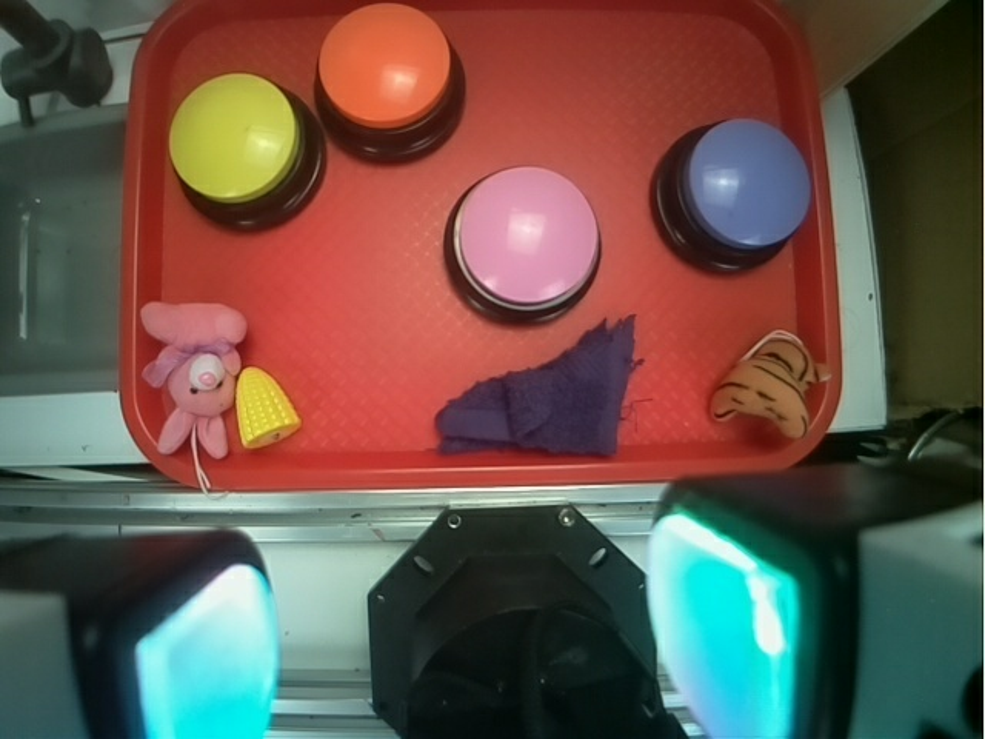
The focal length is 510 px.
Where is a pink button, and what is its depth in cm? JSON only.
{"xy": [525, 236], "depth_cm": 26.5}
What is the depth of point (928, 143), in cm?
27.0
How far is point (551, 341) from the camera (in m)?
0.29
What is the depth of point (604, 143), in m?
0.30
